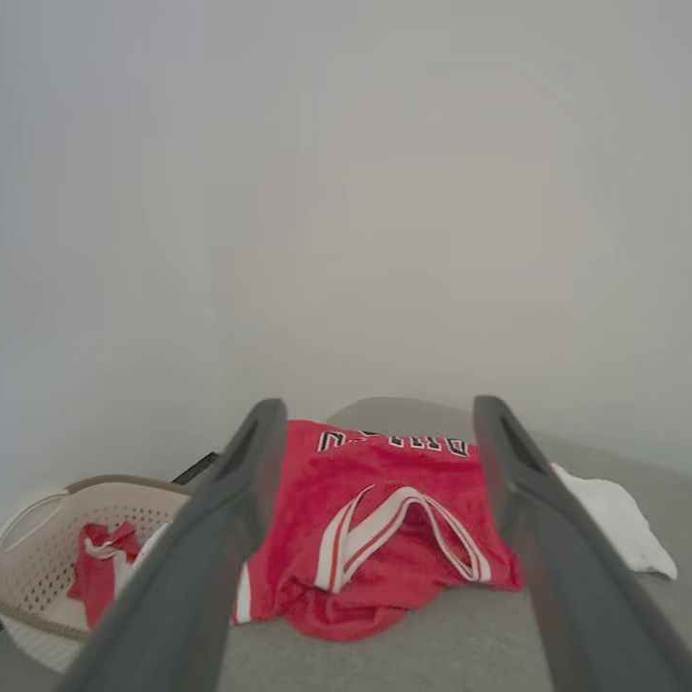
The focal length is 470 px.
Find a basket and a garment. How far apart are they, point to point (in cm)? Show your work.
Basket: pixel (23, 570), depth ≈ 57.4 cm
Garment: pixel (382, 531), depth ≈ 31.6 cm
Offset across the image ≈ 48.5 cm
Depth offset = 57.4 - 31.6 = 25.8 cm
Total distance = √(offset across the image² + depth offset²) = √(48.5² + 25.8²) = 54.9 cm
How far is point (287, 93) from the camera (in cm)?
59.8
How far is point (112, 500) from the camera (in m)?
0.690
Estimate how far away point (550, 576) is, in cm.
6.5
